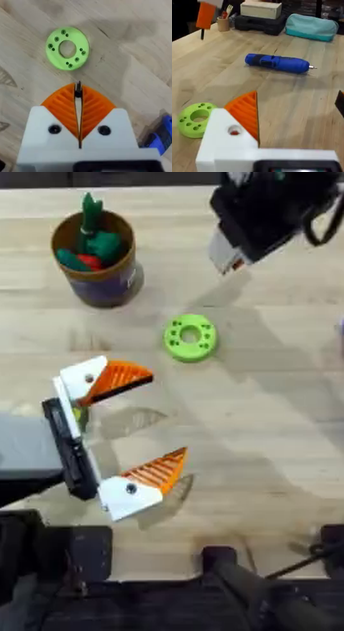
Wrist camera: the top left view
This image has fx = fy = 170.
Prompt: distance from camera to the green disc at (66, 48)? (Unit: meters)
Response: 0.370 meters.

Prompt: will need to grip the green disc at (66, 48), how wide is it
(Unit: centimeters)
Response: About 8.7 centimeters, judging by the image.

